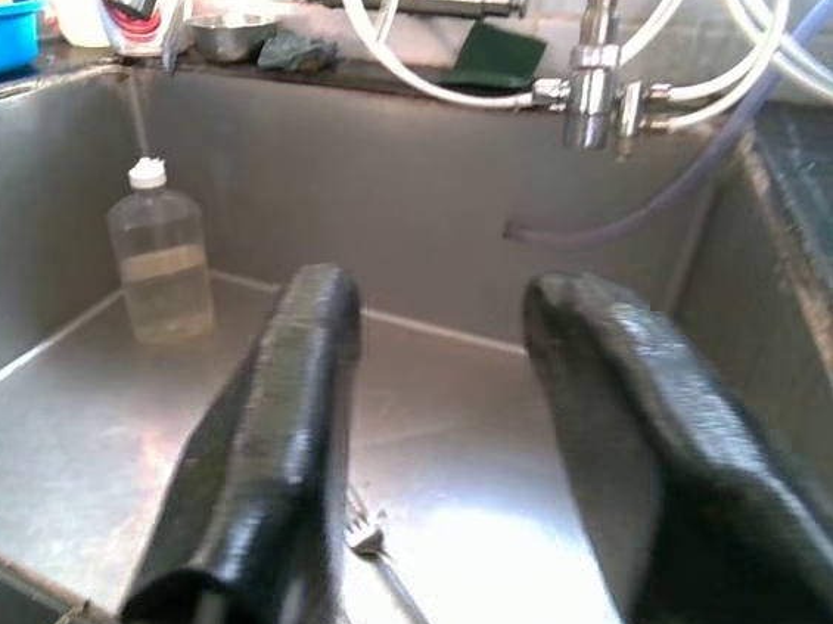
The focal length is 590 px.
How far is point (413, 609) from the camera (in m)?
0.347
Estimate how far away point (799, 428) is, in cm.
18.5
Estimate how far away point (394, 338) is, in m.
0.555
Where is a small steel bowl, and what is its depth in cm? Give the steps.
Position in the image: (227, 37)
Endpoints: (193, 37), (270, 37)
Span in the image = 270 - 193 = 77 px
Actual span ≈ 7.1 cm
Distance from the camera = focal length × actual span / span in the image = 590 × 7.1 / 77 = 54.4 cm
